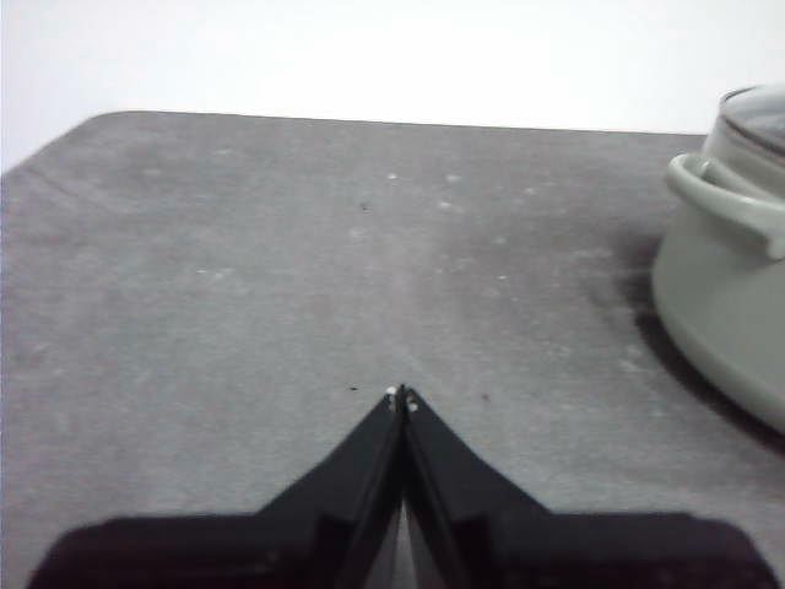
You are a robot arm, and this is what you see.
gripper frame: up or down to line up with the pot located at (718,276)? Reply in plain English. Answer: It's down.
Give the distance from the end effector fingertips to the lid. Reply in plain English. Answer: About 0.308 m.
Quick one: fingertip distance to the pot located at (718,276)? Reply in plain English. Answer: It's 0.232 m.
